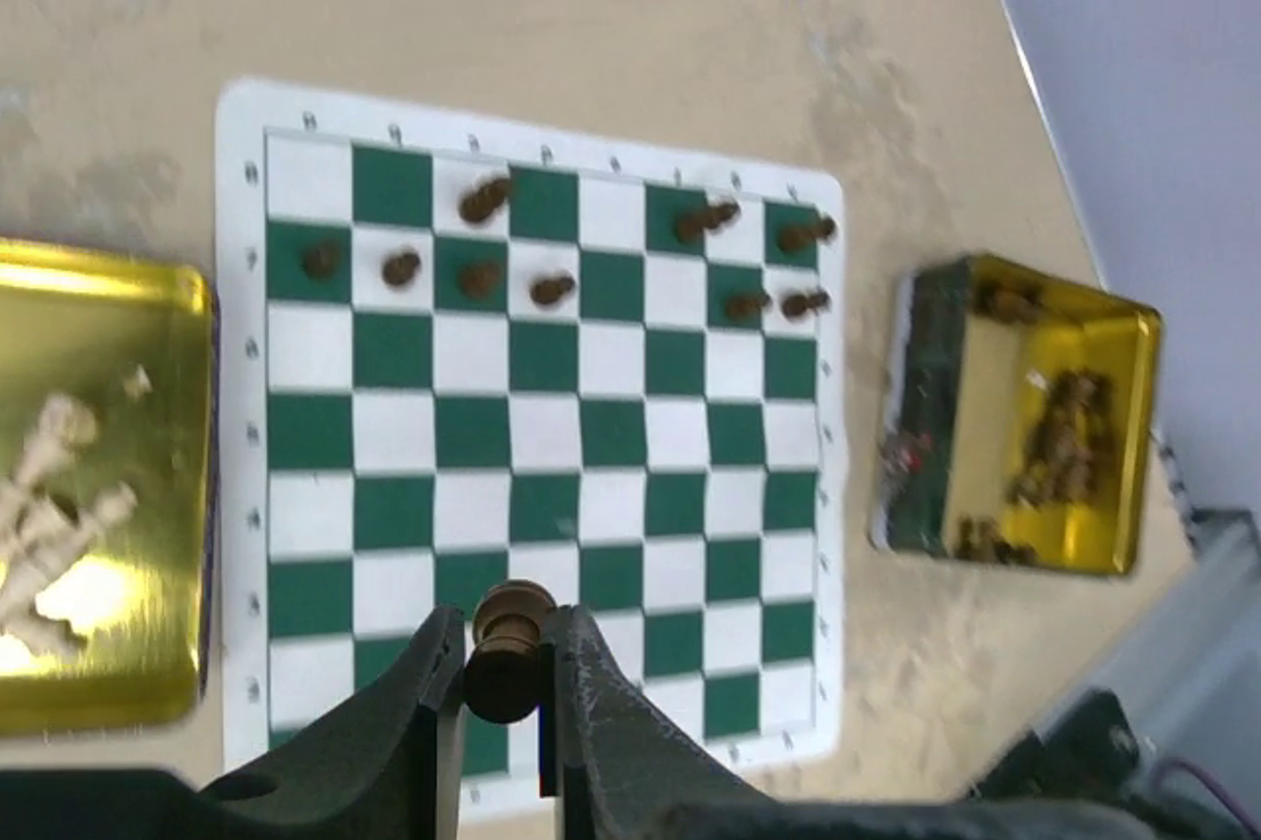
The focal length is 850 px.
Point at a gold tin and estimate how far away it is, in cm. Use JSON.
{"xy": [1003, 327], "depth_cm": 54.1}
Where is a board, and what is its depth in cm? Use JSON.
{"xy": [584, 445], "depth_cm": 42.5}
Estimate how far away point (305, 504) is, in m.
0.372
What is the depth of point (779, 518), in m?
0.474
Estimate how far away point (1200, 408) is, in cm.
62.2
